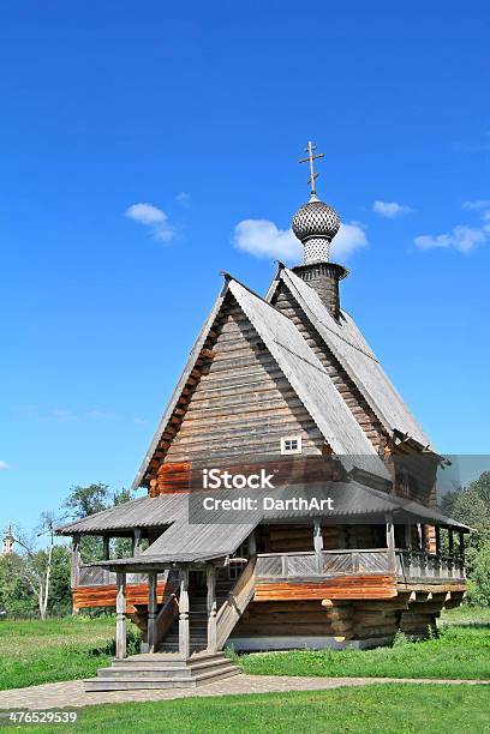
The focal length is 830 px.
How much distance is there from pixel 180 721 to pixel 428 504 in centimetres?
2245

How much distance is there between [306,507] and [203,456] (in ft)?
14.7

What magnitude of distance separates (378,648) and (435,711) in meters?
9.42

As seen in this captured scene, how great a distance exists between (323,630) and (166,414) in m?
7.50

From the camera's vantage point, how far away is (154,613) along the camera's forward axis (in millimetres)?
18969

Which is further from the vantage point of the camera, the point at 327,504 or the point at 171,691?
the point at 327,504

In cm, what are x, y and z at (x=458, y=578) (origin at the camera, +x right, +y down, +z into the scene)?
(683, 679, 2658)

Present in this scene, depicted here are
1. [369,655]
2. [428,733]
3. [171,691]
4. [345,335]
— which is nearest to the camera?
[428,733]

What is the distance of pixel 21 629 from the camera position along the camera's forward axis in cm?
4178

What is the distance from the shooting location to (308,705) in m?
12.6

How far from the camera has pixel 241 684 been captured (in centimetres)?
1608

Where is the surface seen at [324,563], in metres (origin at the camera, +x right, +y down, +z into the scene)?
(1.93, 4.74, 20.03)

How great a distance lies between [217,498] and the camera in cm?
2266

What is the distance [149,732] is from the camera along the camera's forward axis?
10766 millimetres

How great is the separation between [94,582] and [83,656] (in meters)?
1.96

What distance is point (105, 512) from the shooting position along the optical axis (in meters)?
23.6

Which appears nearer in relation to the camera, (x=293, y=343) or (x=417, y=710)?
(x=417, y=710)

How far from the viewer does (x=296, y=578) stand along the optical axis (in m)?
20.1

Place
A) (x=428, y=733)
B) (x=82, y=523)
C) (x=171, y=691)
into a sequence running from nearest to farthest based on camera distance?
1. (x=428, y=733)
2. (x=171, y=691)
3. (x=82, y=523)

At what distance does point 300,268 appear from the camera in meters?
33.2

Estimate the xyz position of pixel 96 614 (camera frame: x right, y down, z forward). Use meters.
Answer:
(-10.43, 17.44, 58.31)

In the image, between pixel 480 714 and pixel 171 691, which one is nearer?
pixel 480 714

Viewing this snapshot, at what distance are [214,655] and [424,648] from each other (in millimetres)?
5851
